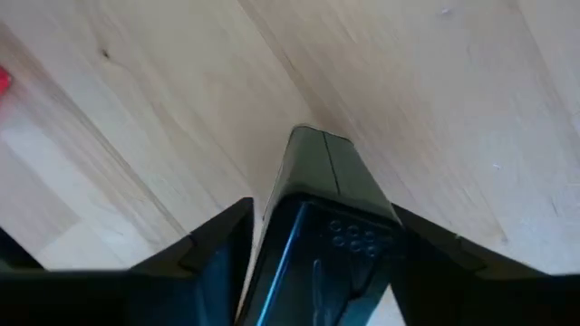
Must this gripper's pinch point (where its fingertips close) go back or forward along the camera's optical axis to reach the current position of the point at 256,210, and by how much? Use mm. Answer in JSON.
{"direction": "forward", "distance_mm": 47}

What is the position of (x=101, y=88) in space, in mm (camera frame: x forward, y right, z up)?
(143, -91, 36)

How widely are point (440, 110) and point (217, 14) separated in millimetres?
109

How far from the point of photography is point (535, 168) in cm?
14.0

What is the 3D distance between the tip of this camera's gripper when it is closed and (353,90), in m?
0.060

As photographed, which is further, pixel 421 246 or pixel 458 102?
pixel 458 102

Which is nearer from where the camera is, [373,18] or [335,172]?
[335,172]

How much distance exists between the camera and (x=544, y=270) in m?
0.156

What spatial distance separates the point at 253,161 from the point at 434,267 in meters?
0.098

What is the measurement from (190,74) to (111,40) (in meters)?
0.039

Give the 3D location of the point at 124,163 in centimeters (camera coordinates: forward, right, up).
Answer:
(15.4, -8.6, -0.1)

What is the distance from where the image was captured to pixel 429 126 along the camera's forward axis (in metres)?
0.137

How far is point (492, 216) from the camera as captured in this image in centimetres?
14.9

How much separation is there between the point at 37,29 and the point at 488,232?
0.242 meters

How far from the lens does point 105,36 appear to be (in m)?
0.135

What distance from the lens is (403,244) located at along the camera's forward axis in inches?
2.69

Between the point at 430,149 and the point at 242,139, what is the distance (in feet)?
0.299

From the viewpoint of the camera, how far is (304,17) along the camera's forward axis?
0.416ft

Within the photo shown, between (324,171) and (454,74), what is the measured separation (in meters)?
0.088

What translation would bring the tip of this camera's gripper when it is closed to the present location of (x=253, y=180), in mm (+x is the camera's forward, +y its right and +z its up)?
(42, -28, 9)

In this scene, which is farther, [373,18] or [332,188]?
[373,18]

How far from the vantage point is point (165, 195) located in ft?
0.518

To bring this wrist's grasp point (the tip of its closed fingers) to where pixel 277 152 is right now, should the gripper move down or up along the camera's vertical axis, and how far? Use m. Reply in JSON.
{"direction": "up", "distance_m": 0.023}

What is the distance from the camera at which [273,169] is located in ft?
0.488

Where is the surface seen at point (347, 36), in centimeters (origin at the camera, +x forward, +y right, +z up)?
(12.8, 2.6, 5.5)
